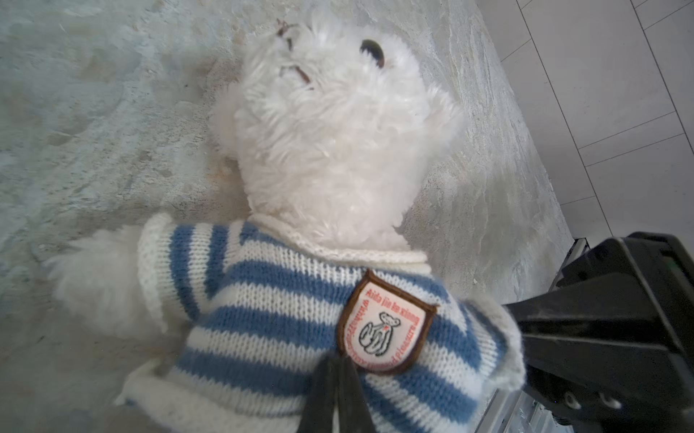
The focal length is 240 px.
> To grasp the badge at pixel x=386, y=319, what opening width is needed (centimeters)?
3.0 centimeters
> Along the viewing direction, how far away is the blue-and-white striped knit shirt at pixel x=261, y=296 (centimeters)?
8.6 centimeters, roughly.
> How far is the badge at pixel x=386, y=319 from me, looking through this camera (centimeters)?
About 8.9 centimeters.
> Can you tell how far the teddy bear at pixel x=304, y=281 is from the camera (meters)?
Depth: 0.088 meters.
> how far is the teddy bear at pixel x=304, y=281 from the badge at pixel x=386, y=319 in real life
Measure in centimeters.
Roughly 3.3 centimeters in a straight line.
